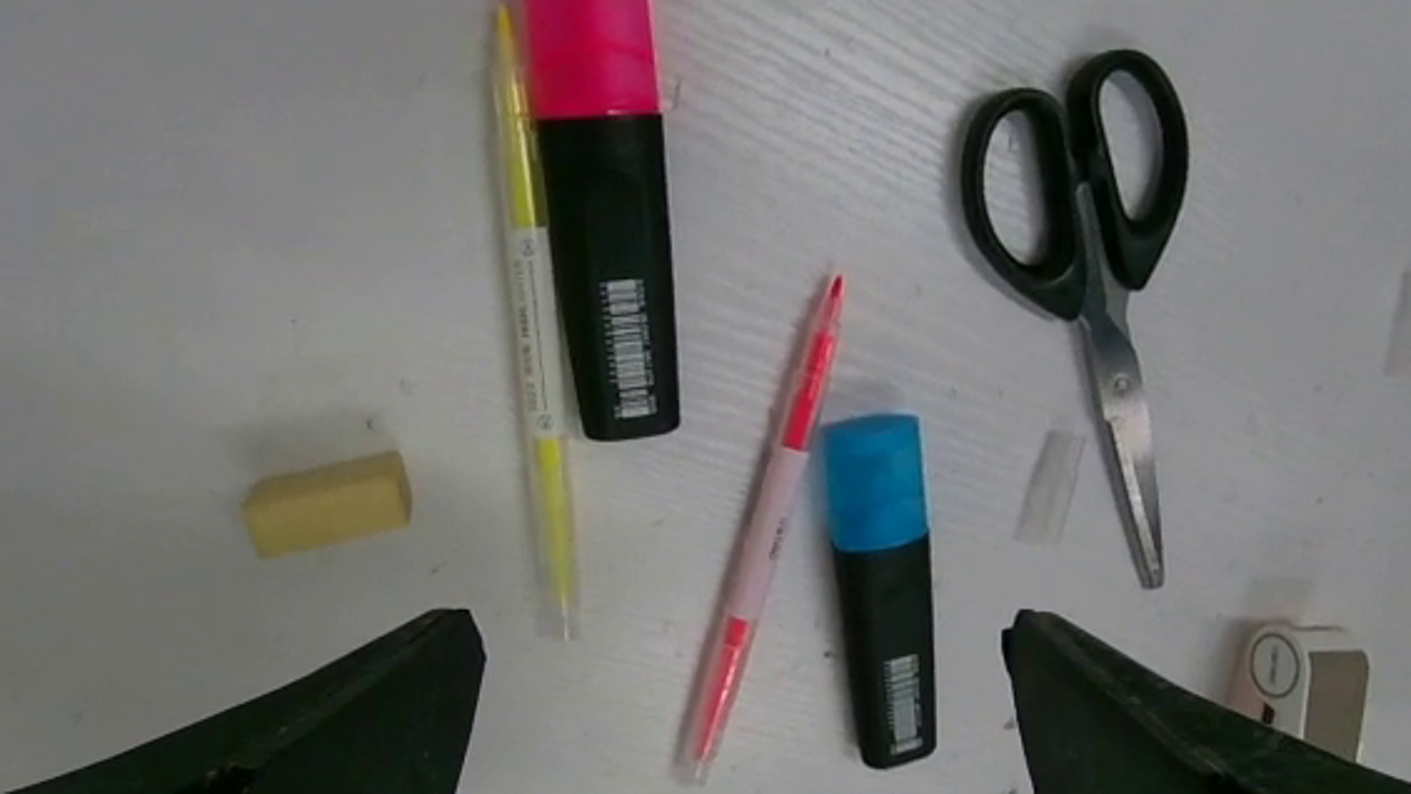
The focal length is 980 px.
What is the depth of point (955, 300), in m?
0.259
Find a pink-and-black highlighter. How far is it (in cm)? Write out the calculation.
Location: (588, 8)
Edge pixels: (547, 198), (666, 187)
Span in pixels = sqrt((666 - 547)^2 + (198 - 187)^2) = 120 px
Physical span: about 2.6 cm
Depth = focal length * physical span / span in pixels = 980 * 2.6 / 120 = 21.2 cm
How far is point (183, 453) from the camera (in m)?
0.217
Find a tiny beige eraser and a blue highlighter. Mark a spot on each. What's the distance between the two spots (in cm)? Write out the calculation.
Tiny beige eraser: at (355, 498), depth: about 21.1 cm
Blue highlighter: at (870, 453), depth: about 25.0 cm
Gap in the image plane: about 11.6 cm
Depth gap = 25.0 - 21.1 = 3.9 cm
Straight-line distance = sqrt(gap in the image plane^2 + depth gap^2) = sqrt(11.6^2 + 3.9^2) = 12.2 cm
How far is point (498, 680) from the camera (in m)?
0.256
